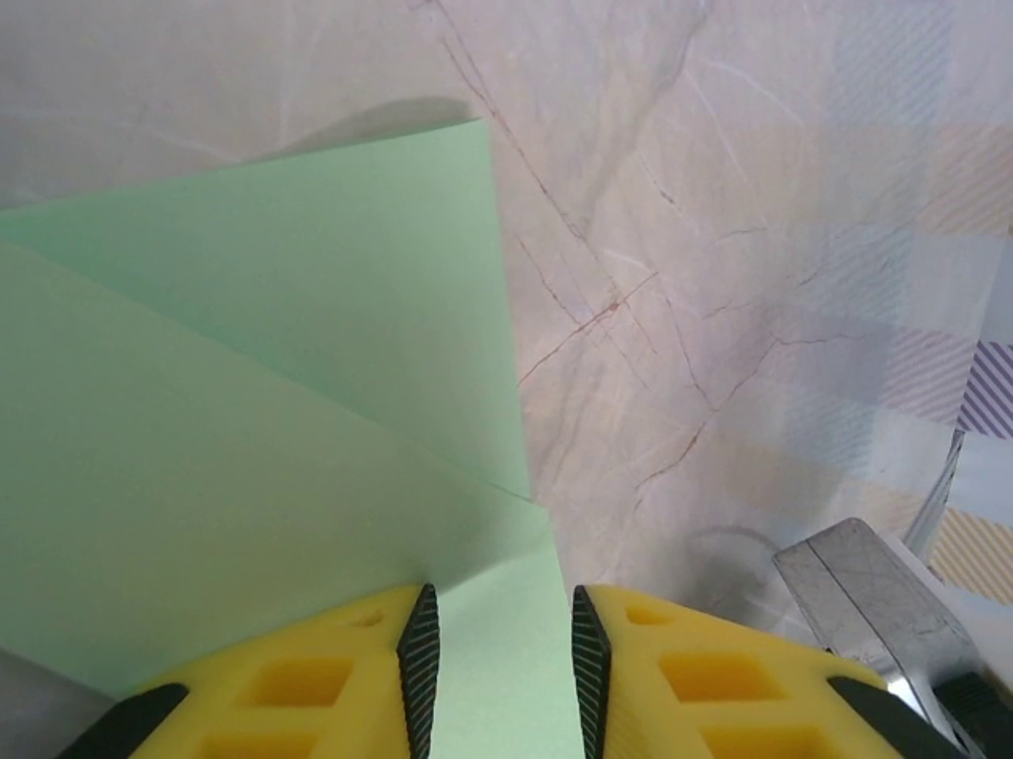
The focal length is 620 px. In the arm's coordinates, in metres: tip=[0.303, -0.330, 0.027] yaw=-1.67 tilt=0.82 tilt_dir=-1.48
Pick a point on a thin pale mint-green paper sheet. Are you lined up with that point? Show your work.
Thin pale mint-green paper sheet: pixel (198, 502)
Where the gripper would land if lowered straight down: (462, 591)
Offset right in the image ≈ -0.036 m
Offset up in the image ≈ 0.031 m
Image right, in the arm's axes = (cos(yaw), sin(yaw)) = (cos(-1.67), sin(-1.67)) = (-0.099, -0.995)
Image up, in the arm's axes = (-sin(yaw), cos(yaw)) = (0.995, -0.099)
Move = offset right × image right + offset up × image up = -0.036 × (-0.099, -0.995) + 0.031 × (0.995, -0.099) = (0.034, 0.033) m
New position = tip + move = (0.303, -0.330) + (0.034, 0.033) = (0.337, -0.297) m
Distance to move = √(0.034² + 0.033²) = 0.047 m
Lined up (within 0.02 m)? 0.047 ≥ 0.02, so no
